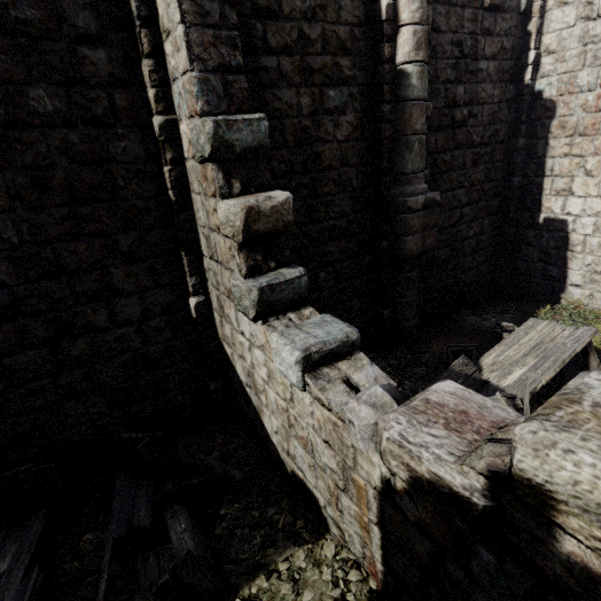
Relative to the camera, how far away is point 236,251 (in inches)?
182

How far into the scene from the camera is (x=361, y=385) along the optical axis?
3.67 meters

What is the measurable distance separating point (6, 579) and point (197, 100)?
5810 millimetres

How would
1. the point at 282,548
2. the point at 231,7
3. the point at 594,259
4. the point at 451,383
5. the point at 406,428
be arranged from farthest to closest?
1. the point at 594,259
2. the point at 231,7
3. the point at 282,548
4. the point at 451,383
5. the point at 406,428

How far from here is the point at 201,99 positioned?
457 cm

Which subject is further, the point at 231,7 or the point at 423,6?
the point at 423,6

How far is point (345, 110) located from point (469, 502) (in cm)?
689

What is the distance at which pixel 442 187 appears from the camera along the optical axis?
8.94 metres

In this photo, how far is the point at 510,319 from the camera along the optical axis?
950 centimetres

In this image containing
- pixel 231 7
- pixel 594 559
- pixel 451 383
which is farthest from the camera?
pixel 231 7

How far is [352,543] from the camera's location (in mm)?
3970

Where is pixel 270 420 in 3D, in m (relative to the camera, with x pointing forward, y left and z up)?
(5.23, 0.42, -1.71)

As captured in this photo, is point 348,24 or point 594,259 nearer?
point 348,24

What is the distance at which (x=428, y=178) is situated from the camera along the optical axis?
8164mm

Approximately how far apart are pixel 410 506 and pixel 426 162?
731 cm

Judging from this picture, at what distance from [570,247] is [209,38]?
9.83 metres

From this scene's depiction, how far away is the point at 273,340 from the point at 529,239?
31.5 ft

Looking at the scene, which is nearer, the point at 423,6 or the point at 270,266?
the point at 270,266

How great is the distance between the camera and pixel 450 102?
8352 mm

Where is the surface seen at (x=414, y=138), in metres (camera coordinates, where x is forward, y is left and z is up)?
(7.29, -2.31, 3.25)

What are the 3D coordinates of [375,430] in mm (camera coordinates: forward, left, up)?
(3066, -645, -1109)

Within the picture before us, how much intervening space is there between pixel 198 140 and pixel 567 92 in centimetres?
933

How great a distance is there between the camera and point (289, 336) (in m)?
4.08
